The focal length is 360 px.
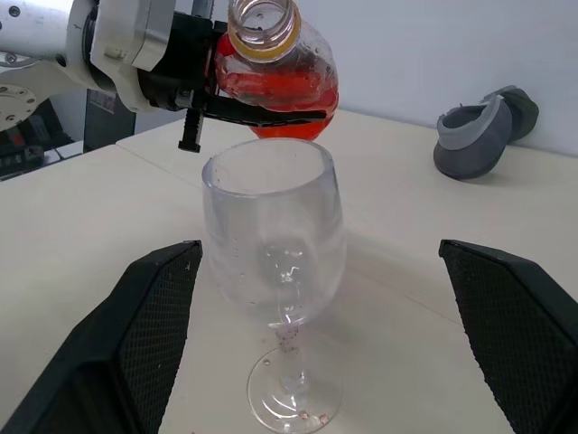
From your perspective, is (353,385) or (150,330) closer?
(150,330)

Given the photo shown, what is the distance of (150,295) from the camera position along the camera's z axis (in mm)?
69

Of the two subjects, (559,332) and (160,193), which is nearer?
(559,332)

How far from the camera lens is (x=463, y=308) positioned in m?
0.092

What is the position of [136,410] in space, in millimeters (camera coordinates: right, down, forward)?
(-26, 35, 63)

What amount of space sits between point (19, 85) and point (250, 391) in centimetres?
24.5

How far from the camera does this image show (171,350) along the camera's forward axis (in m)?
0.078

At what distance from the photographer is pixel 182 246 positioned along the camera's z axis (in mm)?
95

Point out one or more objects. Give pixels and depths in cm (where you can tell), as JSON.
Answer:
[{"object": "glass", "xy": [271, 226]}, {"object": "drink", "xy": [281, 94], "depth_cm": 19.8}]

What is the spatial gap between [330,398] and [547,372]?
0.201m

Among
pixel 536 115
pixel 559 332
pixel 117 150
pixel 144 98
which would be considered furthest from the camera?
pixel 117 150

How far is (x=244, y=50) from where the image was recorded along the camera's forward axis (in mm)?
172

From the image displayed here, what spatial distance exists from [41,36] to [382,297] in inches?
11.75

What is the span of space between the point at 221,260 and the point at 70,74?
15.0 cm

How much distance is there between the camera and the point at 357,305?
303 mm

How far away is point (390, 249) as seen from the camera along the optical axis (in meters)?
0.359

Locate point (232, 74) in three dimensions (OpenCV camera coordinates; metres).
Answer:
(-0.028, -0.078, 0.193)

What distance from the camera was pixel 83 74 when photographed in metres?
0.204
